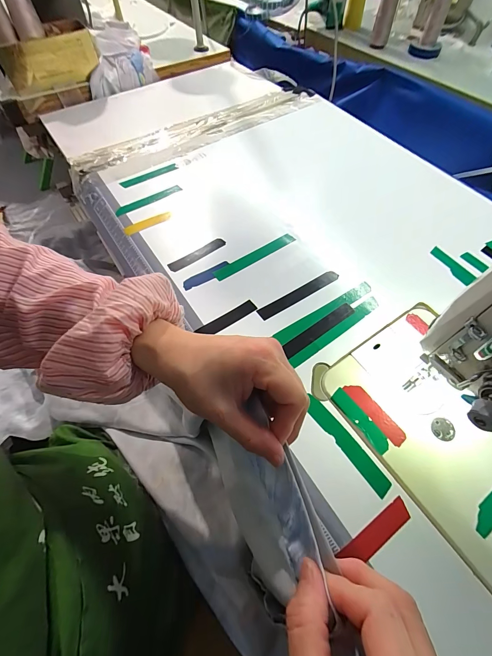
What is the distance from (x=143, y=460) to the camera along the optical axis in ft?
1.416

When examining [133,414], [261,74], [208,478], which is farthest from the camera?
[261,74]

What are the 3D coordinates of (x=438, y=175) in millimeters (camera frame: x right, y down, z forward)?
(334, -263, 503)

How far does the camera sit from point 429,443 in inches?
11.42

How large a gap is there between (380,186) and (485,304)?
20.20 inches

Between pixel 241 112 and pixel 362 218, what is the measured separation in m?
0.329

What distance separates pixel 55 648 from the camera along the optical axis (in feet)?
0.700

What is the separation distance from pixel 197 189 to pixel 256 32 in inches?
31.46

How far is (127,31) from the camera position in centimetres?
68.4

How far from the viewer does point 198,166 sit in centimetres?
53.5

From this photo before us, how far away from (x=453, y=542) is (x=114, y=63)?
0.991 m

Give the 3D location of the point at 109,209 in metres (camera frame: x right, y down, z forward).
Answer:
(-0.211, -0.184, 0.469)

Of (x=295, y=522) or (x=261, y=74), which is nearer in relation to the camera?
(x=295, y=522)

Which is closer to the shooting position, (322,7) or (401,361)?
(401,361)

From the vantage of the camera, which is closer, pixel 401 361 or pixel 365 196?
pixel 401 361

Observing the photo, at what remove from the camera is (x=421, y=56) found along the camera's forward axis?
0.704 metres

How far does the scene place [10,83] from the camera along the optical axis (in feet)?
2.074

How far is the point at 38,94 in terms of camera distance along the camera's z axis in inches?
24.14

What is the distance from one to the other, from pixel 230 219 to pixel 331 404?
1.619ft

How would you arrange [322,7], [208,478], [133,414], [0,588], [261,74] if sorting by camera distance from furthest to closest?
[322,7]
[261,74]
[133,414]
[208,478]
[0,588]

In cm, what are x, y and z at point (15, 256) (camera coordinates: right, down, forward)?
(-18.2, -5.6, 24.1)

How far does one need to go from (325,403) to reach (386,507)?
103 millimetres

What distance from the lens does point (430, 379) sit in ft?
1.047
